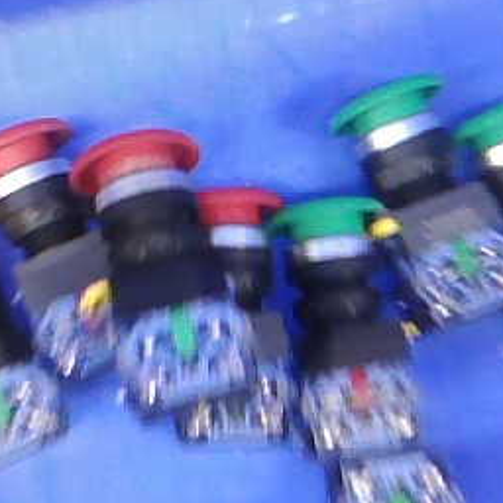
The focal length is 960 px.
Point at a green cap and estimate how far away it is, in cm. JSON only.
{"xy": [399, 99], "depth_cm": 30.1}
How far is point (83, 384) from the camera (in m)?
0.304
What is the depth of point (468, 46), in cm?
34.0
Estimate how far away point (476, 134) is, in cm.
30.7
